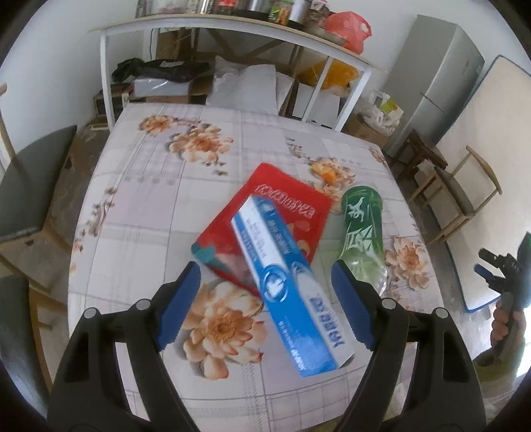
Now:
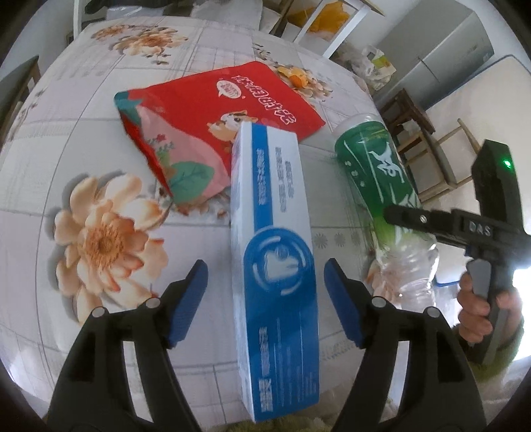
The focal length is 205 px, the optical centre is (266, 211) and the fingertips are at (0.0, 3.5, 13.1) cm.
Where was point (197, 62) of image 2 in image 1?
[250, 172]
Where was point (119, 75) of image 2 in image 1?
[190, 187]
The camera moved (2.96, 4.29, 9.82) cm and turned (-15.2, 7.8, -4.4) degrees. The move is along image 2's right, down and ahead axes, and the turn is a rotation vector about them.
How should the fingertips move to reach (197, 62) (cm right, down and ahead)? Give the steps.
Same point in image 1: (250, 172)
Lens distortion: too large to triangulate
Estimated depth ≈ 20.8 cm
Right of the camera ≈ -9.3 cm
Down from the camera ≈ -19.8 cm
Offset = (right, down, depth) - fingertips = (-9.3, -19.8, 20.8) - (0.0, 3.5, 13.1) = (-9.3, -23.3, 7.7) cm
Would closing now pinch that exact spot? no
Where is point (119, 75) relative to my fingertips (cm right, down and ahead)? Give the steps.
Same point in image 1: (190, 187)
Lens distortion: too large to triangulate
Estimated depth ≈ 15.3 cm
Right of the camera ≈ -17.5 cm
Down from the camera ≈ -16.2 cm
Offset = (right, down, depth) - fingertips = (-17.5, -16.2, 15.3) - (0.0, 3.5, 13.1) = (-17.5, -19.7, 2.2) cm
Would closing now pinch that exact spot? no
